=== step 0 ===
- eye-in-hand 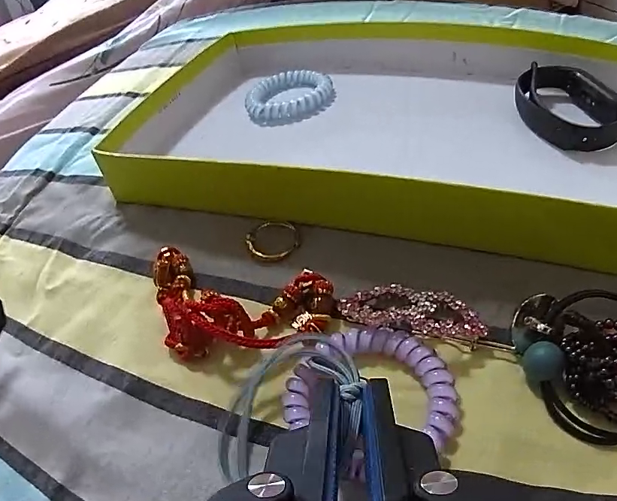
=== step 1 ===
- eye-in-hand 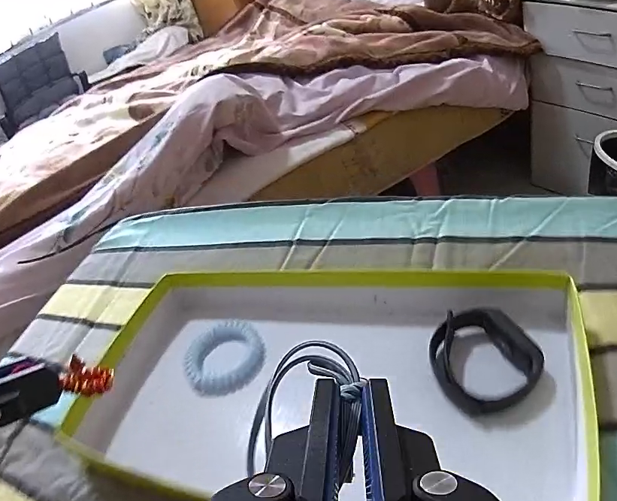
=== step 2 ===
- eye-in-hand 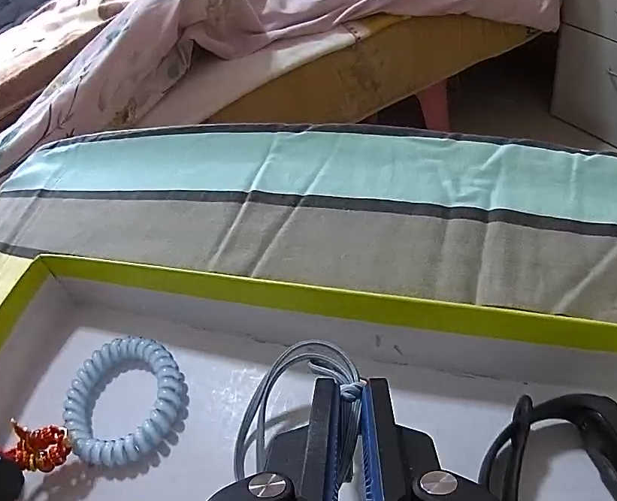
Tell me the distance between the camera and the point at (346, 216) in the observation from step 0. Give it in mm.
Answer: 180 mm.
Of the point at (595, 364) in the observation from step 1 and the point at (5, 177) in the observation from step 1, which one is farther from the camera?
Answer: The point at (5, 177) in the observation from step 1.
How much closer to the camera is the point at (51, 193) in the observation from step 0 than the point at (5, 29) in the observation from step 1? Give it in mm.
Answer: 1859 mm.
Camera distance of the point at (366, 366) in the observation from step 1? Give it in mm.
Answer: 259 mm.
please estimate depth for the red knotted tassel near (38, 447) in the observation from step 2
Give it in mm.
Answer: 139 mm.
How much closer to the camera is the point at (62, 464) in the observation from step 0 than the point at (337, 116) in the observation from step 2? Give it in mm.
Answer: 617 mm.
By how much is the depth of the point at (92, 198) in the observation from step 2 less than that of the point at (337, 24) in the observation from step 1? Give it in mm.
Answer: 945 mm.
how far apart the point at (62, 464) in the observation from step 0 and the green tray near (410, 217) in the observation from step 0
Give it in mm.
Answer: 160 mm.
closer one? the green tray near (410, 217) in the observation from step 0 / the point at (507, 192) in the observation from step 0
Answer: The point at (507, 192) in the observation from step 0.
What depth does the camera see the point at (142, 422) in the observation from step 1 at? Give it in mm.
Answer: 264 mm.
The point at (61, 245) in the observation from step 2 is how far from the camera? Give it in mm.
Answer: 248 mm.
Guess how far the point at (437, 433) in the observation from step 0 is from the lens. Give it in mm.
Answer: 119 mm.
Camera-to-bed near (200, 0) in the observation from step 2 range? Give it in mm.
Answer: 555 mm.
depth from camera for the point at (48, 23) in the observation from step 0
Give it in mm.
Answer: 1118 mm.
